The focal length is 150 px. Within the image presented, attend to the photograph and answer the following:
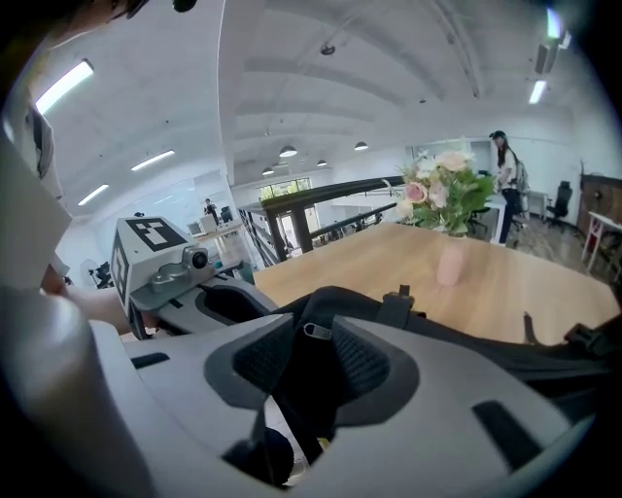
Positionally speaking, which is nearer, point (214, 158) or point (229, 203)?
point (214, 158)

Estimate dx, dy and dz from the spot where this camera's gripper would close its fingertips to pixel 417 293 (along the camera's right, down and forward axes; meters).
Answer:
(0.258, 0.060, 0.194)

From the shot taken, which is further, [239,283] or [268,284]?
[268,284]

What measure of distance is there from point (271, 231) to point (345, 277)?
441 mm

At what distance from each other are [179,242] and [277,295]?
1.076 ft

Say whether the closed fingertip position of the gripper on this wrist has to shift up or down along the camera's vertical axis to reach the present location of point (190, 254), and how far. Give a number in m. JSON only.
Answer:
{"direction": "up", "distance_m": 0.045}

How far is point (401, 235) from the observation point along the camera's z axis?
0.610m

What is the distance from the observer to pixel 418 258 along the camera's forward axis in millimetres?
424

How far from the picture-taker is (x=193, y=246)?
0.130 metres

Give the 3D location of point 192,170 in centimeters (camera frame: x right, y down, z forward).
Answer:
(-356.8, -224.6, 336.1)

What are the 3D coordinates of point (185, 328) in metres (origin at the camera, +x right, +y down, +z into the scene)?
(-0.091, 0.059, 0.077)

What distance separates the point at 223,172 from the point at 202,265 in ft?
17.139

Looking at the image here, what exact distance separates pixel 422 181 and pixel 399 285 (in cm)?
25.4

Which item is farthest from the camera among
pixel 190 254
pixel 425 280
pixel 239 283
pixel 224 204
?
pixel 224 204

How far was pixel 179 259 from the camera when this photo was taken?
4.50 inches

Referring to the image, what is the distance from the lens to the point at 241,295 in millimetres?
142

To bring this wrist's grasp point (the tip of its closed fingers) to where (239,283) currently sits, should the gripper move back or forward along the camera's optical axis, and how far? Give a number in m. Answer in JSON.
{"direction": "forward", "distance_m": 0.050}

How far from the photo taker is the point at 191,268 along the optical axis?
4.70 inches

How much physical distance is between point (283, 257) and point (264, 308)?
0.642m

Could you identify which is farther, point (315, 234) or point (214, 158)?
point (214, 158)

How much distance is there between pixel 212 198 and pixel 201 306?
17.400 feet

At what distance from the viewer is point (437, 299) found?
26.4 centimetres

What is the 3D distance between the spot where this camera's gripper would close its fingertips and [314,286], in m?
0.322

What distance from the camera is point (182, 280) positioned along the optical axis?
10.7 centimetres

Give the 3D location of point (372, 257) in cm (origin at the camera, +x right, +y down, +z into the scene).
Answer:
(21.3, 4.0, 50.2)

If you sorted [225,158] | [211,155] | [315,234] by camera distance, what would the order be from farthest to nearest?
[211,155] > [225,158] > [315,234]

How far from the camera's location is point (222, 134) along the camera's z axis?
5.343 ft
